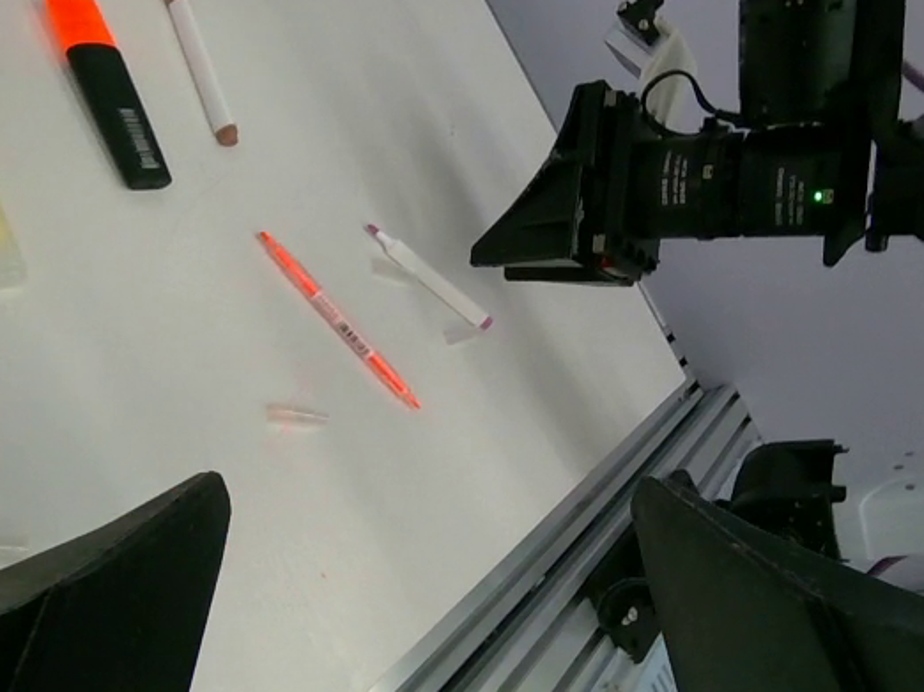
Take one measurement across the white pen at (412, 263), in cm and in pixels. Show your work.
True size ≈ 11.1 cm
Edges: (367, 226), (489, 327)
Size in the image = √((489 − 367)² + (327 − 226)²) = 158 px
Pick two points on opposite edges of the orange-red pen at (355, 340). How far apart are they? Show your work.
True size ≈ 13.6 cm
Edges: (260, 233), (415, 407)
Size in the image = √((415 − 260)² + (407 − 233)²) = 233 px
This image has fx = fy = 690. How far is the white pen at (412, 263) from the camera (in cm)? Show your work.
Distance = focal length × true size ÷ size in the image = 690 × 11.1 ÷ 158 = 48.5 cm
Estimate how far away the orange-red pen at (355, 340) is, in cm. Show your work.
Distance = focal length × true size ÷ size in the image = 690 × 13.6 ÷ 233 = 40.3 cm
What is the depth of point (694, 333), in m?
0.791
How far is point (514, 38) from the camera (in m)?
0.789
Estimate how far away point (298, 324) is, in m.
0.388
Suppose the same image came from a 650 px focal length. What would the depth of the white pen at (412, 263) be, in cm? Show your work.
Distance = focal length × true size ÷ size in the image = 650 × 11.1 ÷ 158 = 45.7 cm
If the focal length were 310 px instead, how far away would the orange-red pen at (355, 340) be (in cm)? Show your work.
Distance = focal length × true size ÷ size in the image = 310 × 13.6 ÷ 233 = 18.1 cm
